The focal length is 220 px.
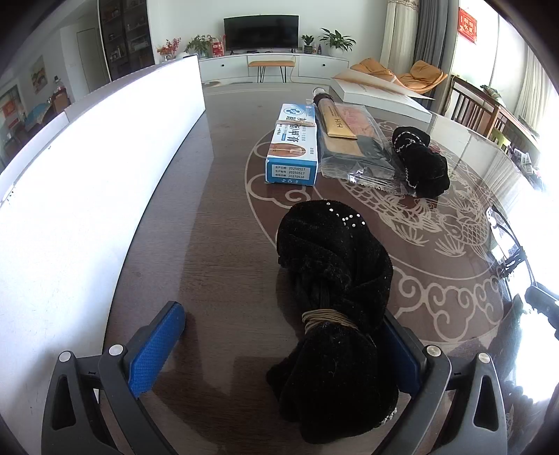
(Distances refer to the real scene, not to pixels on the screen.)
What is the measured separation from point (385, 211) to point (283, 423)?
0.541 ft

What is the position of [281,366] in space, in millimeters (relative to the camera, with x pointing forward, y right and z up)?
(94, 4, -61)

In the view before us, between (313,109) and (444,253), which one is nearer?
(444,253)

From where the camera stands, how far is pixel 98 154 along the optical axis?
0.304 ft

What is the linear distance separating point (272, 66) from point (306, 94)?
7.111ft

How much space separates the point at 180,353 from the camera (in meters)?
0.10

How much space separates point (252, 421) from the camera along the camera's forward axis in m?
0.08

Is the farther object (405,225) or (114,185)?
(405,225)

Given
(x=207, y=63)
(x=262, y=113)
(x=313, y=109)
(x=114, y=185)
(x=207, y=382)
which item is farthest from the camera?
(x=207, y=63)

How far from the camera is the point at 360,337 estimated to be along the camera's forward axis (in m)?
0.07

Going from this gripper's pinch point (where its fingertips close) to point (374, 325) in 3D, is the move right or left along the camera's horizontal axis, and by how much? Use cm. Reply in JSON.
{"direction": "right", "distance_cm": 4.4}

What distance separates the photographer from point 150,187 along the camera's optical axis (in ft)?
0.54

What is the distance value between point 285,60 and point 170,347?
2.76 meters

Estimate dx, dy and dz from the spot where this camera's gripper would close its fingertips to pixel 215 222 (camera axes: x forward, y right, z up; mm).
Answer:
(21, -42, 50)

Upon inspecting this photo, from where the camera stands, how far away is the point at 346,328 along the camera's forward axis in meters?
0.07

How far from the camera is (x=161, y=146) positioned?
0.582 ft

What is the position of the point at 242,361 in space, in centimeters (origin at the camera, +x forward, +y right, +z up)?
(9.9, -1.7, -6.1)

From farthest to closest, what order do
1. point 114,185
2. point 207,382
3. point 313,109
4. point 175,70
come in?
point 313,109
point 175,70
point 114,185
point 207,382

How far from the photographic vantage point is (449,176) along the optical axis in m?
0.20

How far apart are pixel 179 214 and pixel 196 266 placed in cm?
5.3

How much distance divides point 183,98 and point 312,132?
0.17 meters

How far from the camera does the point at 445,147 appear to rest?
0.26 metres

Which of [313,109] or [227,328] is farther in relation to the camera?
[313,109]

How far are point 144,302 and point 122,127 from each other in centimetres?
12.5

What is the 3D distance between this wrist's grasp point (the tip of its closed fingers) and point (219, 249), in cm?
4.8

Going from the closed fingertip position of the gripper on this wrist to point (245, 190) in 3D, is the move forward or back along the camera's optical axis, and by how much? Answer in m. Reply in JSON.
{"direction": "forward", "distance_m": 0.041}

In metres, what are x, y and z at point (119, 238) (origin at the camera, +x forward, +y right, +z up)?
(0.125, -0.111, 0.003)
